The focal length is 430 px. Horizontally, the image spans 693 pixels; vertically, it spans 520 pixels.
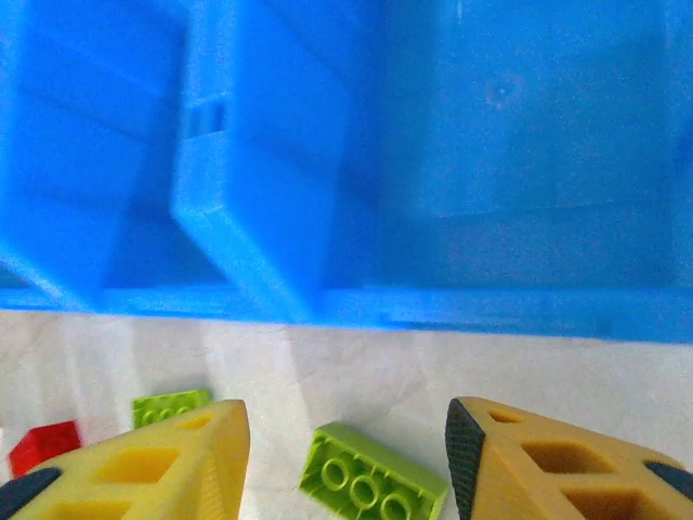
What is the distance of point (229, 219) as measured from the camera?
5.28 inches

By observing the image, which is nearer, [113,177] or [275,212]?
[275,212]

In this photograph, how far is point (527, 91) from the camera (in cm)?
19.7

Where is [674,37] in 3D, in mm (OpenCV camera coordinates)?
(136, -91, 172)

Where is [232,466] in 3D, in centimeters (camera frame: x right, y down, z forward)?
(-2.1, 3.9, 8.1)

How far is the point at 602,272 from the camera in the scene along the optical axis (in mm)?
173

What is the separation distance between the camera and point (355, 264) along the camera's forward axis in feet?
0.667

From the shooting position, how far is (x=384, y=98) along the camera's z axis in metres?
0.234

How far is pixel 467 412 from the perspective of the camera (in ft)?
0.266

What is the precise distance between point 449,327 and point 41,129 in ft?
0.763

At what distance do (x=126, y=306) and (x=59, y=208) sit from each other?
0.064m

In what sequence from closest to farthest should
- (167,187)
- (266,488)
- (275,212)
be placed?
(275,212) → (266,488) → (167,187)

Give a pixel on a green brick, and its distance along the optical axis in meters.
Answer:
(374, 485), 0.189 meters

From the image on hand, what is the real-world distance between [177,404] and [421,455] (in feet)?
0.522

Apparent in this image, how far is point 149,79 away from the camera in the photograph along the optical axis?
0.941ft

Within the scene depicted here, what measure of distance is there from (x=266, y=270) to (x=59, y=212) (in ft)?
0.511

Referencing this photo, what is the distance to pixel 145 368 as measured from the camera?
305mm

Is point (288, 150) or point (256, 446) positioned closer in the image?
point (288, 150)
